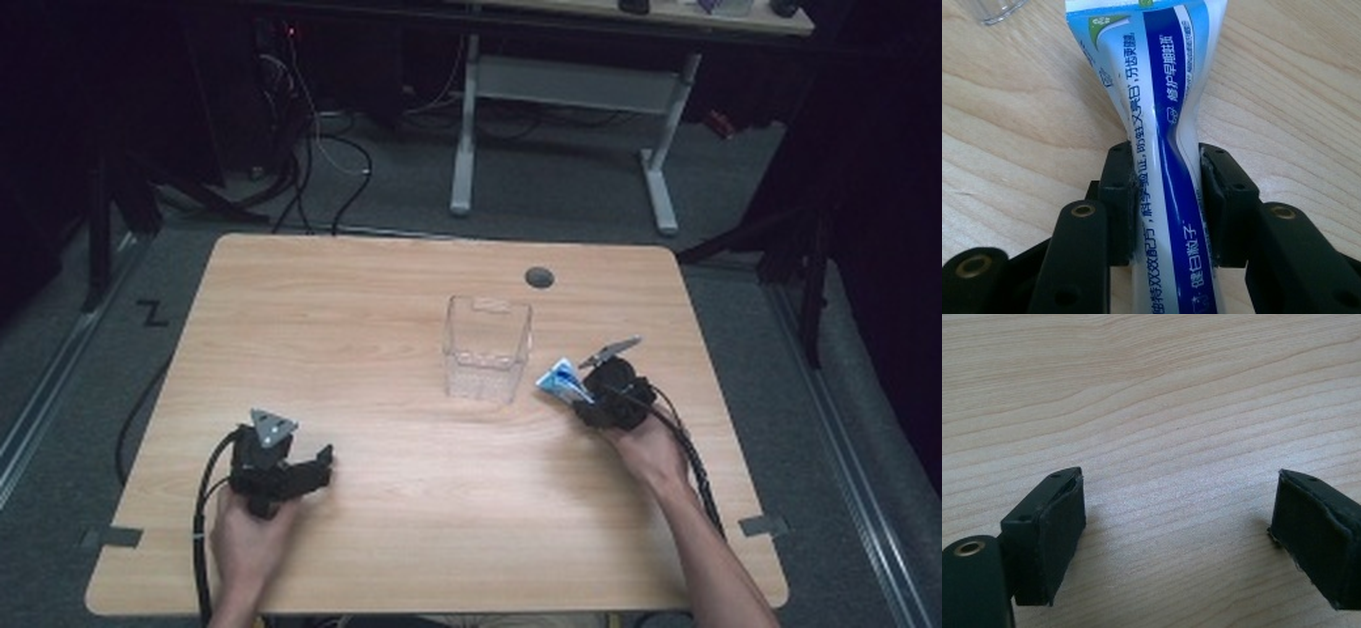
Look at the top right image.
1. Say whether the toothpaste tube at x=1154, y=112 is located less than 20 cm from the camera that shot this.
yes
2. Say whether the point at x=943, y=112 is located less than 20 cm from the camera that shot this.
yes
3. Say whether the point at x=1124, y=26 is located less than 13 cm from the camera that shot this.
yes
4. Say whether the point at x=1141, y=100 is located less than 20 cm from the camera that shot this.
yes
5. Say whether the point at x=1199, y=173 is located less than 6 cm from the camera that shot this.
no
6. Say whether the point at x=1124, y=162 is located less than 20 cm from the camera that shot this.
yes
